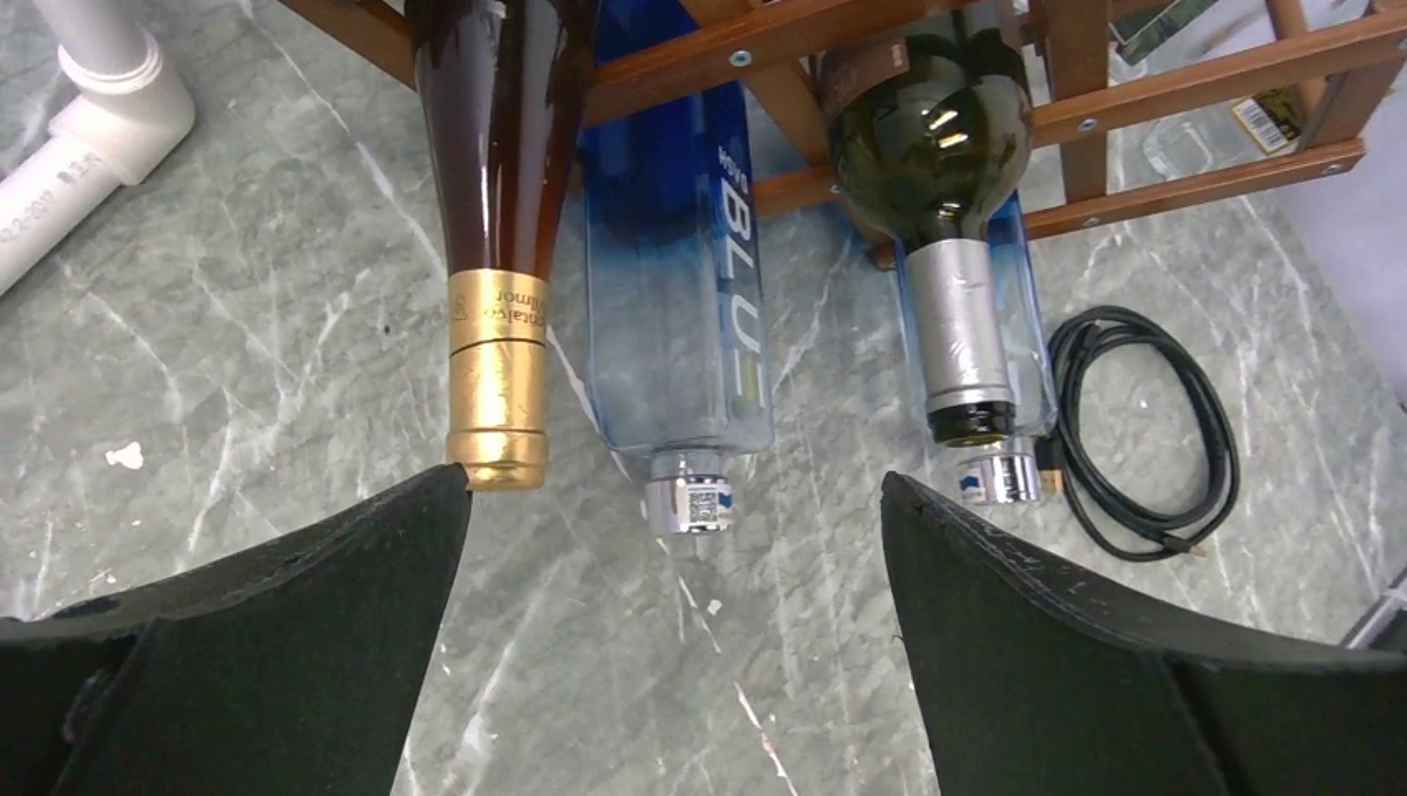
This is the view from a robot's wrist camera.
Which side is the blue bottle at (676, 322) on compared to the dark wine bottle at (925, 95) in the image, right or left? Left.
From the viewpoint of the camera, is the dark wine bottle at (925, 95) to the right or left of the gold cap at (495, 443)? Right.
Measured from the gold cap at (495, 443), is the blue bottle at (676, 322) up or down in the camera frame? Up.
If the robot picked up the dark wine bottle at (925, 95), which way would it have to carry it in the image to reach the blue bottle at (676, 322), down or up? Down.
